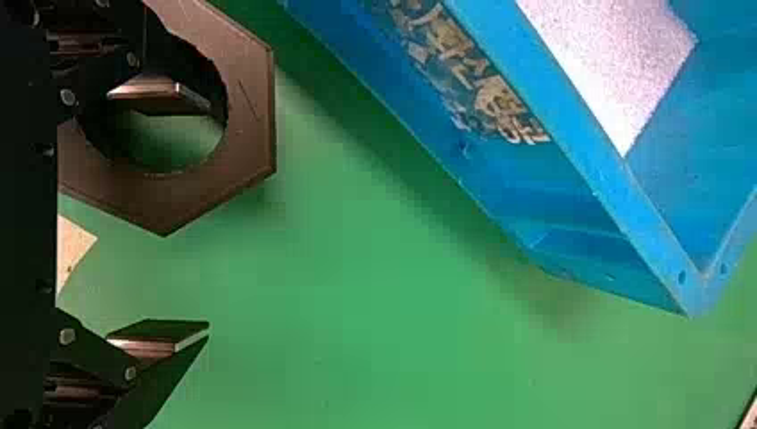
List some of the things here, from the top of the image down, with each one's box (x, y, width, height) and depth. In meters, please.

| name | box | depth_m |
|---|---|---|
| brown hexagonal nut | [59, 0, 216, 236] | 0.149 |
| blue box | [282, 0, 475, 316] | 0.268 |

